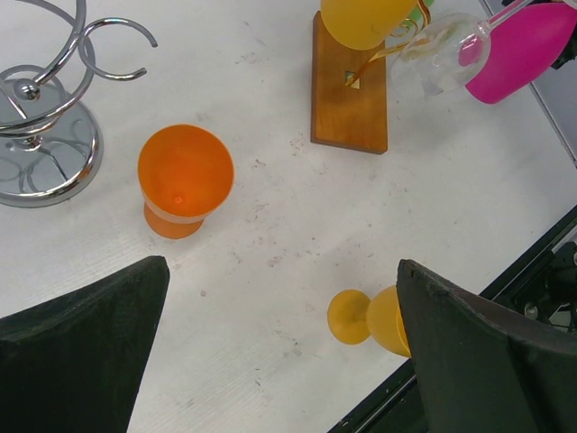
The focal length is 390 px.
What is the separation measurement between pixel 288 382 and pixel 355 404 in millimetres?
103

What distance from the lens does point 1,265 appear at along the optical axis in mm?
421

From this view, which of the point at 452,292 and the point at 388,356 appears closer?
the point at 452,292

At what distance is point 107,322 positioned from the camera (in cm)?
10.3

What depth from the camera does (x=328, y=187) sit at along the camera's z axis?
571 millimetres

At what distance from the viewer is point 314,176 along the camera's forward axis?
0.567 meters

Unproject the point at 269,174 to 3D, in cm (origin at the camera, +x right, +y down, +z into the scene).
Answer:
(-2.6, -5.8, 54.4)

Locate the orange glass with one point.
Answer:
(185, 176)

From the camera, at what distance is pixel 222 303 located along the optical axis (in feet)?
1.606

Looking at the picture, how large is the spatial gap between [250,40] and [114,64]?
0.634 ft

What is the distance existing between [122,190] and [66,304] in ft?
1.357

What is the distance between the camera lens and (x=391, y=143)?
0.624m

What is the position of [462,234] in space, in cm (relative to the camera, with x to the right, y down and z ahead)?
(28.7, 2.9, 63.7)

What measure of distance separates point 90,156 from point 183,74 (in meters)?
0.168

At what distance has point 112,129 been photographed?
48.6cm

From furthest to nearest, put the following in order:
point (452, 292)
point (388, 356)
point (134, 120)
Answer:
point (388, 356)
point (134, 120)
point (452, 292)

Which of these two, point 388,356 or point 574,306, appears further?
point 574,306

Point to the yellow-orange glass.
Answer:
(370,317)

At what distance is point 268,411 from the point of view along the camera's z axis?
1.581ft
